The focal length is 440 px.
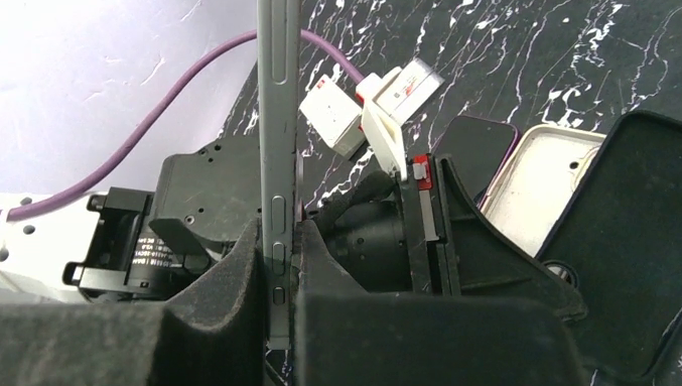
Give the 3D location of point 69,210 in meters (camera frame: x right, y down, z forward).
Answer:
(-0.164, 0.010, 0.250)

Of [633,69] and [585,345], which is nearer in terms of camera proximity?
[585,345]

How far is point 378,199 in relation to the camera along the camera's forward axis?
10.30 inches

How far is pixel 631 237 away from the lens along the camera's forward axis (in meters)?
0.286

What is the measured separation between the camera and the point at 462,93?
16.85 inches

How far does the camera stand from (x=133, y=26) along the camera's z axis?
26.53 inches

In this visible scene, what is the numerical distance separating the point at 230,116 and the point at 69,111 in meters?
0.258

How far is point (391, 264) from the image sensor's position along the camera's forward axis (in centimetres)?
24.8

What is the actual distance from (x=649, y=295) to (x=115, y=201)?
0.324 meters

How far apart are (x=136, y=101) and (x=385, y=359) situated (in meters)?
0.775

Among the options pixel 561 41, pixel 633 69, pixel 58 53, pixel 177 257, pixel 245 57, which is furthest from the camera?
pixel 245 57

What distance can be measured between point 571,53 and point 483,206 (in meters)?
0.146

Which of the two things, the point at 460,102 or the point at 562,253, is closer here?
the point at 562,253

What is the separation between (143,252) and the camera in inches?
9.58

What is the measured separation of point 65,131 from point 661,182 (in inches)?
29.00

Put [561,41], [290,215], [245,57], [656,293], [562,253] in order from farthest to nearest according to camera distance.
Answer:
[245,57] > [561,41] > [562,253] > [656,293] > [290,215]

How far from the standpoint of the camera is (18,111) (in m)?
0.608

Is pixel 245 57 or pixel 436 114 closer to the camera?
pixel 436 114

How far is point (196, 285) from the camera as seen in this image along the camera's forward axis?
0.087 m

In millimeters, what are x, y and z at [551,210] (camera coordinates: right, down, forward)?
(151, 12, 327)

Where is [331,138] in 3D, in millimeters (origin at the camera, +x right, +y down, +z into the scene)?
(-11, -61, 485)

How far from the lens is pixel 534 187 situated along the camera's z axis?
341 millimetres

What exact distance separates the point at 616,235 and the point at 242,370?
11.67 inches
